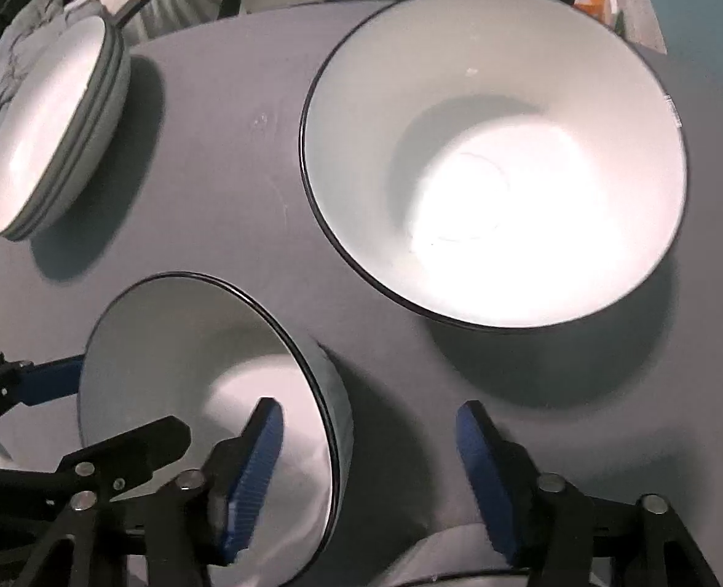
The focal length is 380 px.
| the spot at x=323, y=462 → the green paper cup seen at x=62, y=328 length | not found |
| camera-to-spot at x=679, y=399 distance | 0.12 m |
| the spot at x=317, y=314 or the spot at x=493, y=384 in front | the spot at x=493, y=384 |
